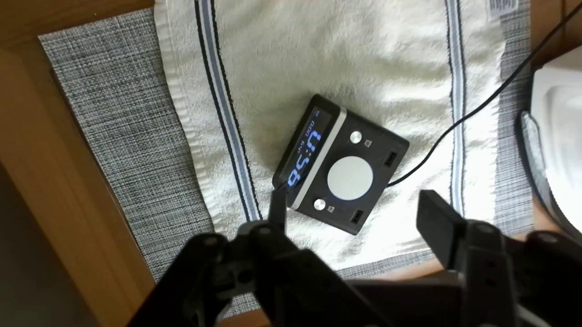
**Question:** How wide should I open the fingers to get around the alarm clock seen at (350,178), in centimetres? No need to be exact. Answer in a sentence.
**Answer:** The real-world width of the alarm clock seen at (350,178) is close to 10 centimetres.

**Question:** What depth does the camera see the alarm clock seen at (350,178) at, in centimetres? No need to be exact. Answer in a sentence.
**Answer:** The depth of the alarm clock seen at (350,178) is 28 centimetres.

